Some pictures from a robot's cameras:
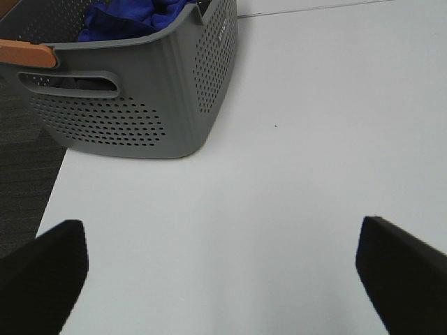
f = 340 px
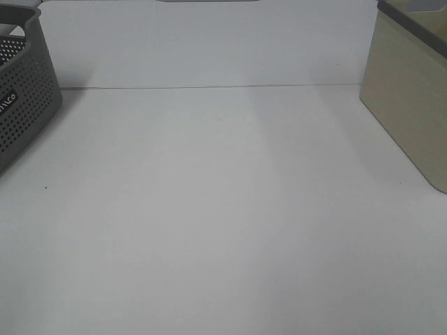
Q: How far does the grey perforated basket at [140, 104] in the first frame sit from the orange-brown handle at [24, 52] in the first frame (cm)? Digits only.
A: 12.0
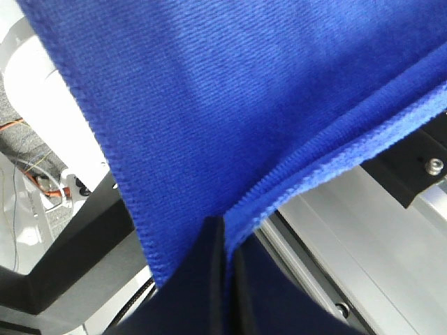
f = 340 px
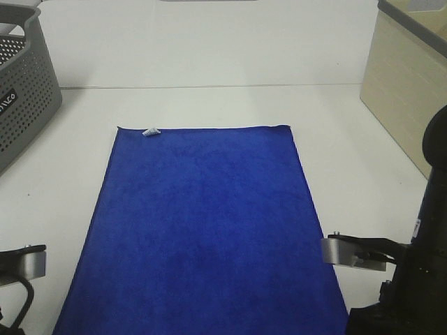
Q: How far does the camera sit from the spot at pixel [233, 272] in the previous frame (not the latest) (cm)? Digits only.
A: 8.7
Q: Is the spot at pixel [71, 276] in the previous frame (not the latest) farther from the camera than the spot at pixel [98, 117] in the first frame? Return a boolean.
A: False
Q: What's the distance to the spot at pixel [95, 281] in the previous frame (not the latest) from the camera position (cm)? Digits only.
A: 22.4
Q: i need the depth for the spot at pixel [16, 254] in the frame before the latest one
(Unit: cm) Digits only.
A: 83.7
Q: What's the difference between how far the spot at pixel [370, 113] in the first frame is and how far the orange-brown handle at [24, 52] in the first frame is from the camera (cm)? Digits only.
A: 14.6
